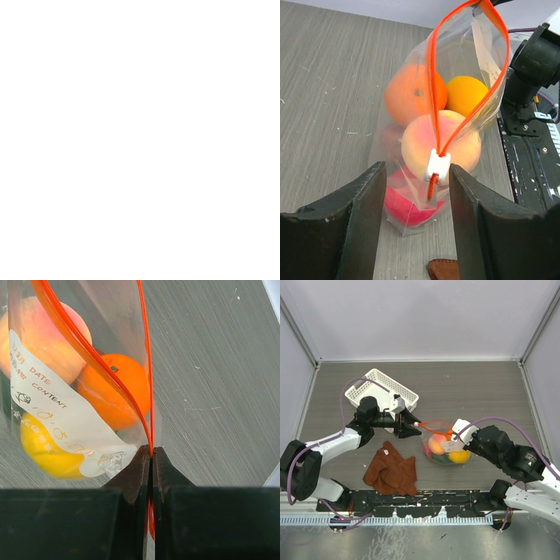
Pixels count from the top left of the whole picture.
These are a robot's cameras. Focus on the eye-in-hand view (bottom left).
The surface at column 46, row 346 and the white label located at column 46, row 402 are 6 cm apart.
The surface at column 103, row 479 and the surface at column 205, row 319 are 36 cm apart.
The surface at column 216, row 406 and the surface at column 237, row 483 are 18 cm apart.
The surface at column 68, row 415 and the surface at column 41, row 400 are 2 cm apart.
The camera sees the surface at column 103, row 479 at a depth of 35 cm.
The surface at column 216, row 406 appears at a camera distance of 47 cm.
